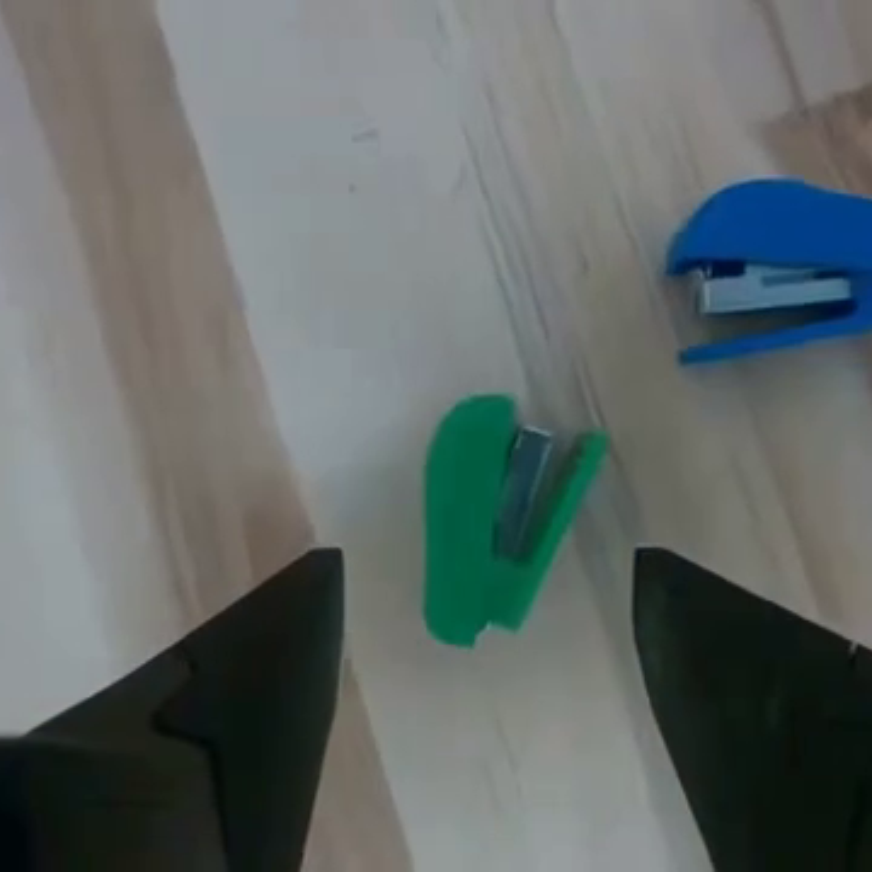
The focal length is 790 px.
Input: How far is the fingertip position from the blue stapler seen at x=824, y=267?
Output: It measures 6.5 cm.
Input: How far is the fingertip position from the green stapler seen at x=505, y=514?
Output: It measures 1.4 cm.
